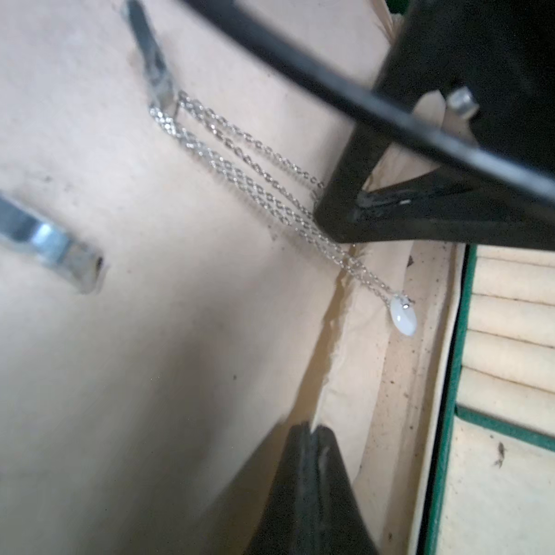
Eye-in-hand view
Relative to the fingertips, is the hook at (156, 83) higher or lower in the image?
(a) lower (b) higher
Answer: b
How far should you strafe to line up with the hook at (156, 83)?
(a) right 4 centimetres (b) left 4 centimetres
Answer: b
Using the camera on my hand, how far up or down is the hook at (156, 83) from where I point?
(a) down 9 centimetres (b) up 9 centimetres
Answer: b
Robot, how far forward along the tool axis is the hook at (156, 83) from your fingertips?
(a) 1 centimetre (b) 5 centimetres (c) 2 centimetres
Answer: c
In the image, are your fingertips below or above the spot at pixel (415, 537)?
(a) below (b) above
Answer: b
